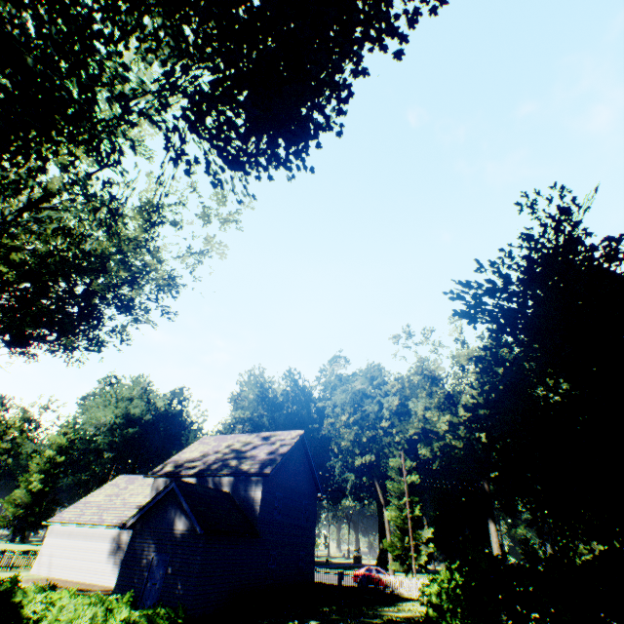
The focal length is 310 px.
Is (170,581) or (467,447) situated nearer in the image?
(467,447)

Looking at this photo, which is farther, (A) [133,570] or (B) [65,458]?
(B) [65,458]

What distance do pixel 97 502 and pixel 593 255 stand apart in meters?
38.1

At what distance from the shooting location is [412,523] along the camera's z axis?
46156mm

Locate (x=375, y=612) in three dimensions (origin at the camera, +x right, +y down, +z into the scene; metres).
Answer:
(3.89, 18.32, 19.00)

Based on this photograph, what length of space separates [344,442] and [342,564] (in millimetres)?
31223

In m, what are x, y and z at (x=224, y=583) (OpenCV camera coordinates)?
(-4.70, 14.62, 16.80)

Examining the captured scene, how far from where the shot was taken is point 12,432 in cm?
4956

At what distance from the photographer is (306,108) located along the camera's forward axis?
9484 mm

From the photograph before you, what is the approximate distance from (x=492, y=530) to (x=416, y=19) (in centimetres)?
3227

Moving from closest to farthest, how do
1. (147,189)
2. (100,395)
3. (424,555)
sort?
(147,189) → (424,555) → (100,395)

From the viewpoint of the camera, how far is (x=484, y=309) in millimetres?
5848

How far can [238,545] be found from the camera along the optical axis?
18328 millimetres

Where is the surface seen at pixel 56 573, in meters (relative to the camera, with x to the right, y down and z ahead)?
(-19.60, 20.05, 23.89)

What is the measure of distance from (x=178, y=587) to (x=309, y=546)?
1407 centimetres

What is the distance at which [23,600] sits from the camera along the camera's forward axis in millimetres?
7523

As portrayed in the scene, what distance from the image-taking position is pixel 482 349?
6.38m

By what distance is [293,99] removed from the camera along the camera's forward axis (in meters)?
9.23

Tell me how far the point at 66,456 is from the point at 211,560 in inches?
3197

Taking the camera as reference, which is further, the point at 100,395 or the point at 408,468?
the point at 100,395

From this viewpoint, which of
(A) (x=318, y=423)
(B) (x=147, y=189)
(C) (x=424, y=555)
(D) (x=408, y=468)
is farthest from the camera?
(A) (x=318, y=423)

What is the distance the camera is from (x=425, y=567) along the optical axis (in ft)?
137

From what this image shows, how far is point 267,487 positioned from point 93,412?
64.9m
